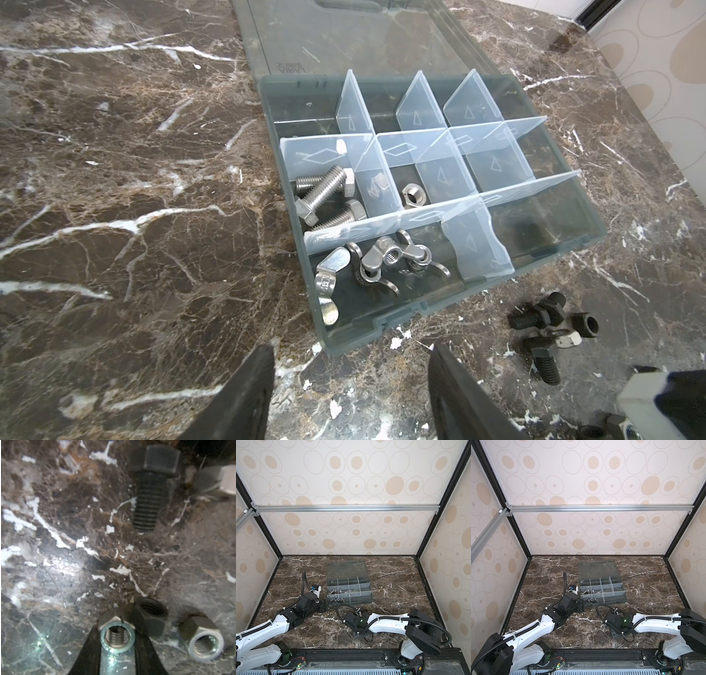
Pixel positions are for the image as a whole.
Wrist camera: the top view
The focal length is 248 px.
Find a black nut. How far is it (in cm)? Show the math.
Location: (587, 324)
Opposite edges: (572, 324), (598, 324)
Size in pixels = 598 - 572 = 26 px
Actual size ≈ 2.5 cm
Distance from the camera = focal length × actual size / size in pixels = 248 × 2.5 / 26 = 23.8 cm
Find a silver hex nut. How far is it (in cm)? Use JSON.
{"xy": [414, 194], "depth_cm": 24.8}
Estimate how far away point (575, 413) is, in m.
0.22
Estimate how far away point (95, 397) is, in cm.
14.3
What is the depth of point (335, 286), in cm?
20.1
